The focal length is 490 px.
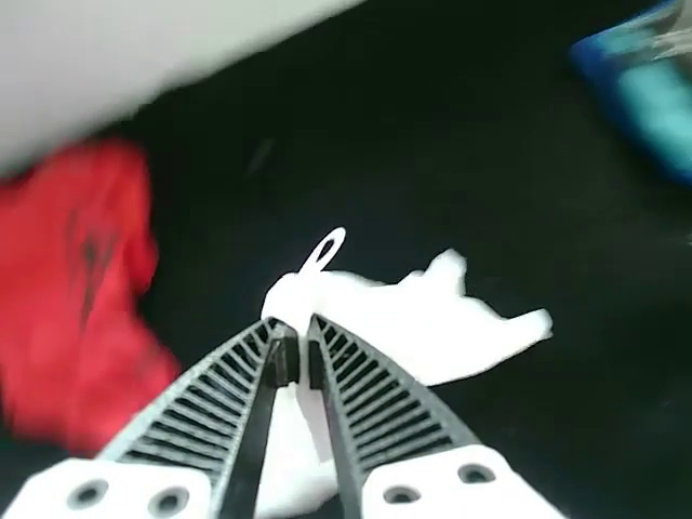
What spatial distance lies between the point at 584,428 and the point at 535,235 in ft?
0.479

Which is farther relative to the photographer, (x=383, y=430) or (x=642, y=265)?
(x=642, y=265)

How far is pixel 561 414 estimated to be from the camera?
0.335m

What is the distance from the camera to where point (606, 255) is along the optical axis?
14.74 inches

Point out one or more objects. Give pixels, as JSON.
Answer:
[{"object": "red shirt", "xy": [76, 281]}, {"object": "white shirt", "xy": [431, 319]}]

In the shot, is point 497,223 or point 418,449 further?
point 497,223

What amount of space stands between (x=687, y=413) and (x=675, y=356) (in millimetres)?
38

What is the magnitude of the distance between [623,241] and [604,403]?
0.408 ft

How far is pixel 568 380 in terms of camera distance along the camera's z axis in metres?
0.344

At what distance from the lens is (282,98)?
20.37 inches

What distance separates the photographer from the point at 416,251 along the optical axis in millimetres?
410

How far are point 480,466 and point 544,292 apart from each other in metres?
0.324

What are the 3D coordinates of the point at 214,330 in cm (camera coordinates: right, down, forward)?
(-10.2, 6.6, 42.1)

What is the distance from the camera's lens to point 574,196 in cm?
40.0

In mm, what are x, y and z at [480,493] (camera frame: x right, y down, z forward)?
(21, 35, 72)

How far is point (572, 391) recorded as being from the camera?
13.38 inches

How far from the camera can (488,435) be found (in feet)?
1.112

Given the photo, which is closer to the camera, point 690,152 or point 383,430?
point 383,430
